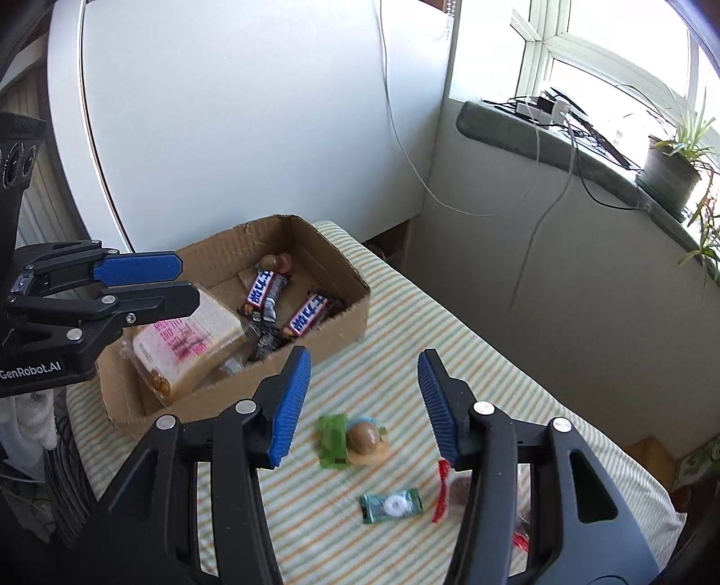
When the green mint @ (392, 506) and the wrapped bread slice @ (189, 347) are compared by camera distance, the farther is the wrapped bread slice.
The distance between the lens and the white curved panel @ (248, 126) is 0.278 m.
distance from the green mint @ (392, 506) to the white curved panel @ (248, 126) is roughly 0.413 m
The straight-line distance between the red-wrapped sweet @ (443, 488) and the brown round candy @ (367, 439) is 0.075 m.
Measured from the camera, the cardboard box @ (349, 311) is 0.219 m away.
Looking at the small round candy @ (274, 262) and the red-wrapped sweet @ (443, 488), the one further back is the small round candy.
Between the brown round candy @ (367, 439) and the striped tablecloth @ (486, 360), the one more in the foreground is the brown round candy.
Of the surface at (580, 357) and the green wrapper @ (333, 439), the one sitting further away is the surface at (580, 357).
